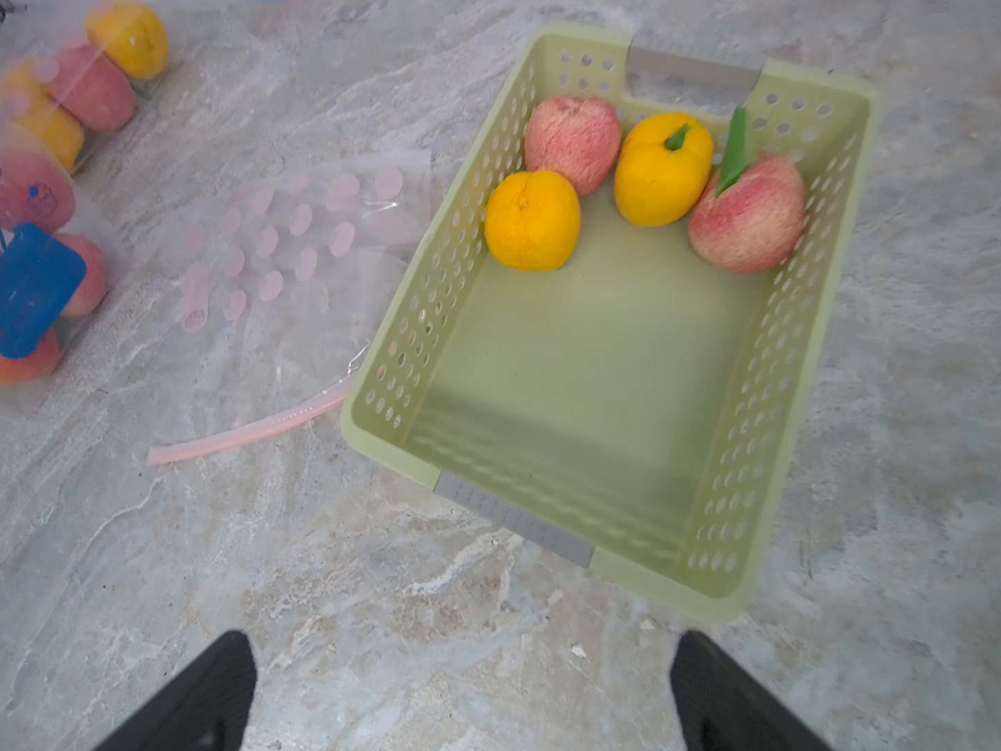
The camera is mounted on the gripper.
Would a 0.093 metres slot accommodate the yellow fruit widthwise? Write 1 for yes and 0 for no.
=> 1
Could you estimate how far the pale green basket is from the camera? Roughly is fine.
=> The depth is 0.27 metres.
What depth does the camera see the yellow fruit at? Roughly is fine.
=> Around 0.31 metres.
